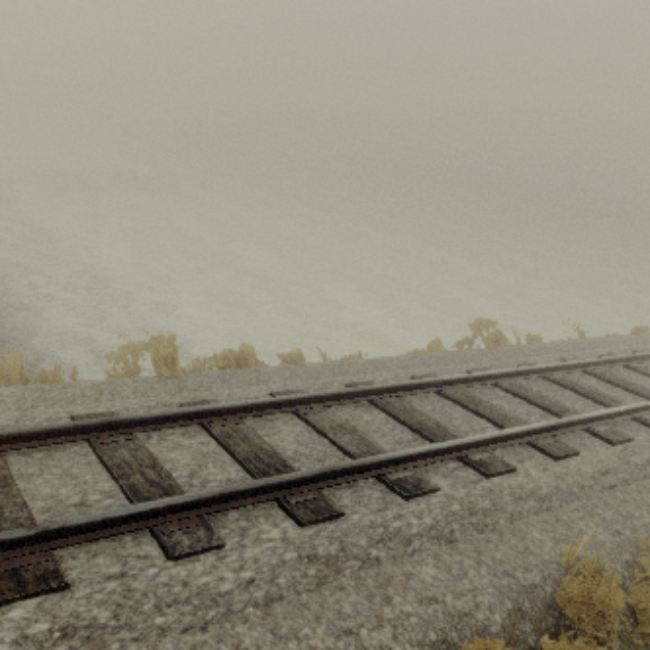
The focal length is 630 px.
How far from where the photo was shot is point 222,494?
18.9 feet

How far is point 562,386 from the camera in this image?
464 inches

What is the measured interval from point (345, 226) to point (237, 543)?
29.1 metres

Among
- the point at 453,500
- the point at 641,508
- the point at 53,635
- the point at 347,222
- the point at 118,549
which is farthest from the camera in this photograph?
the point at 347,222

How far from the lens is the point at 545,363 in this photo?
13.0 meters

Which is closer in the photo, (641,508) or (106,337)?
(641,508)

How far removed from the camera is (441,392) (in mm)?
10085

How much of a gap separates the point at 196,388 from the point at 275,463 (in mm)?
2268

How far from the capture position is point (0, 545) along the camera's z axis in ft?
14.7

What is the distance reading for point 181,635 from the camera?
457 centimetres

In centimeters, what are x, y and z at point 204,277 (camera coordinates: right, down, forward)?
(-354, -140, 1769)

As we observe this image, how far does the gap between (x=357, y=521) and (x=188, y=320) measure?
8395 mm

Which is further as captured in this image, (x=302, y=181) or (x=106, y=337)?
(x=302, y=181)

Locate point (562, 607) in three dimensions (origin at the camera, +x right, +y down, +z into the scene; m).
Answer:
(2.10, 2.59, 6.29)

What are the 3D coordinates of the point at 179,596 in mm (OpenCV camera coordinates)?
(-1156, 2114, 4777)

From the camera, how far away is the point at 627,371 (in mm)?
13715

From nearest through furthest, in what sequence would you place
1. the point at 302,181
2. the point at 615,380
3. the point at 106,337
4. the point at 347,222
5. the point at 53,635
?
the point at 53,635 < the point at 106,337 < the point at 615,380 < the point at 347,222 < the point at 302,181

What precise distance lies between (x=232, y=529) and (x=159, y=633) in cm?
130

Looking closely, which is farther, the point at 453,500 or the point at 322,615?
the point at 453,500
